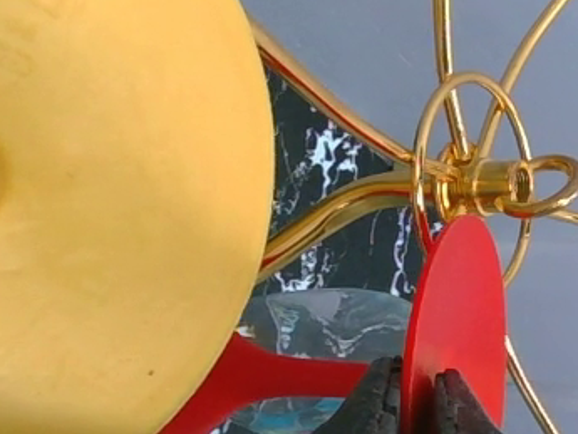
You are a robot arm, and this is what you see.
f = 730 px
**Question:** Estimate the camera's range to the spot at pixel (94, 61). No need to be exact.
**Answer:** 9cm.

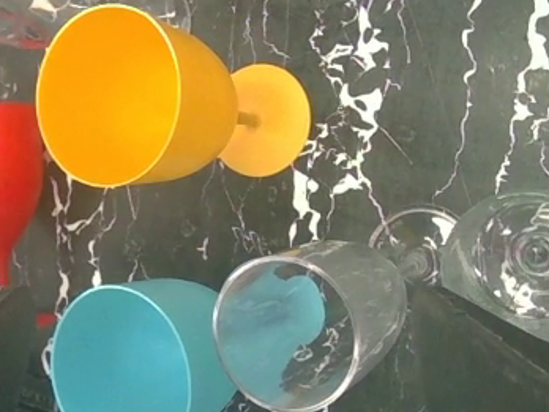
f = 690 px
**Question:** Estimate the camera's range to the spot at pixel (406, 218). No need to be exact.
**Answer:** 42cm.

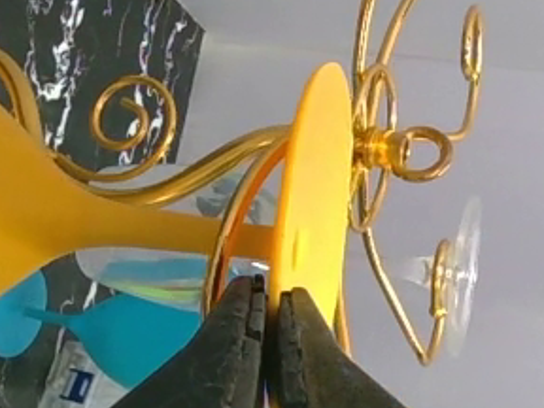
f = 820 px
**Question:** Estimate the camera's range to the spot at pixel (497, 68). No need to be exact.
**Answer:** 82cm.

